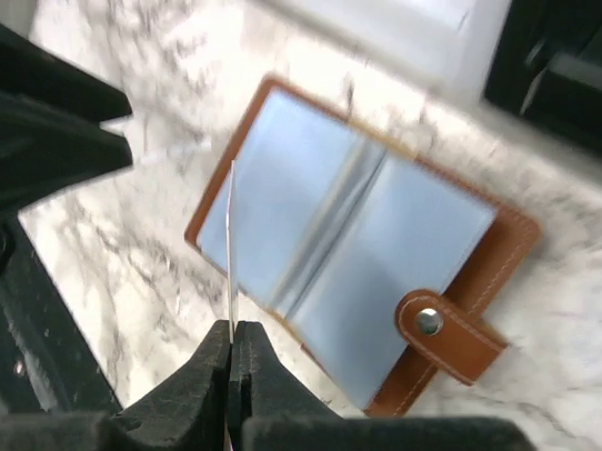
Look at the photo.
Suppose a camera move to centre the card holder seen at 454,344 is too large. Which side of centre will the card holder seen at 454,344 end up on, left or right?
Left.
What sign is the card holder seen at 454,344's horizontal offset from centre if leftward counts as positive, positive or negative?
Negative.
